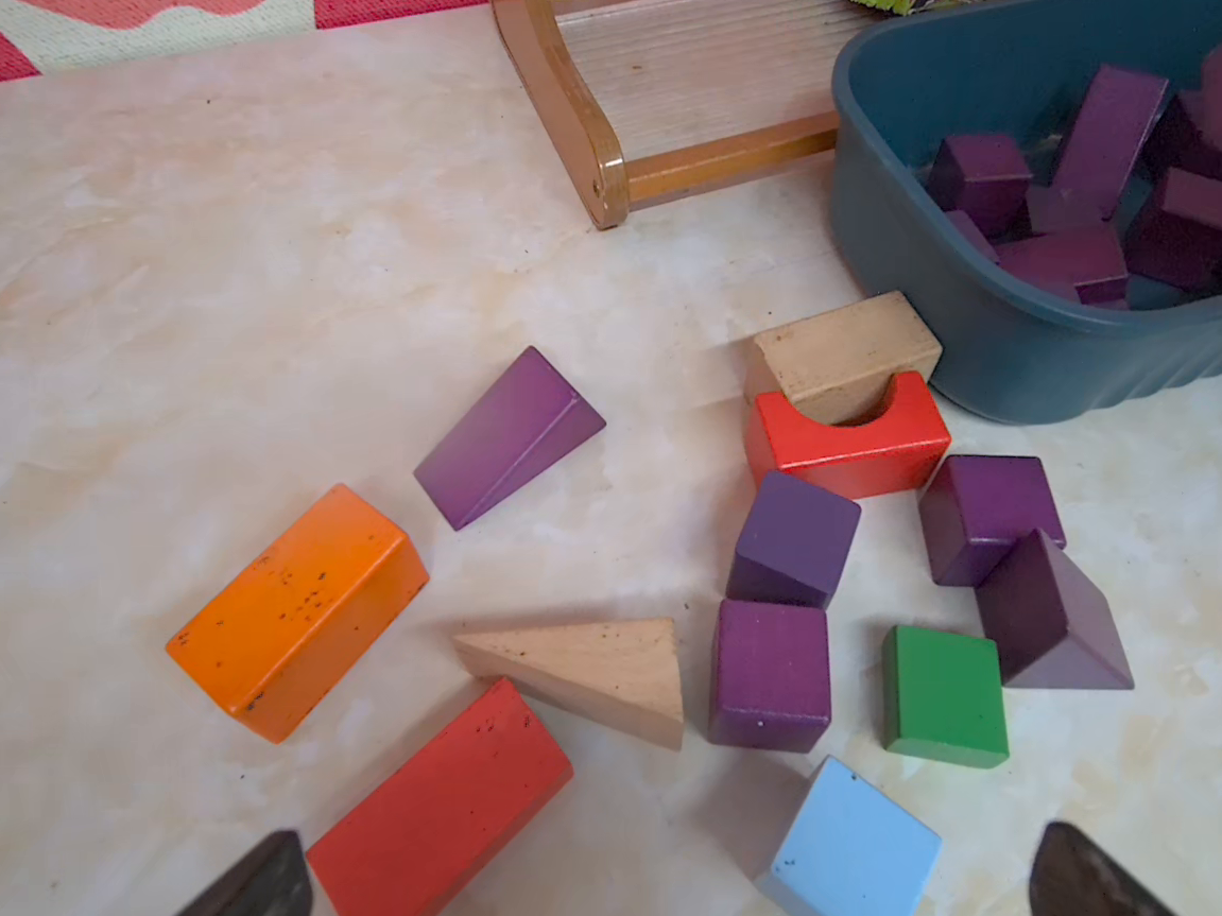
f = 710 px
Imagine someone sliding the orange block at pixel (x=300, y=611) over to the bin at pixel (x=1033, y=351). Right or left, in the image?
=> right
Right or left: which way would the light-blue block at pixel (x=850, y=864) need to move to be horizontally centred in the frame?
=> left
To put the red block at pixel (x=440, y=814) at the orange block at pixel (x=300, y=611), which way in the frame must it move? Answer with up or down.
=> up
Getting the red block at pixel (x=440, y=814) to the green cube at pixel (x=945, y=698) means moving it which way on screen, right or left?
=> right
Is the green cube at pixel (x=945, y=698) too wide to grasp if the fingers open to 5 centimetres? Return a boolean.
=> False
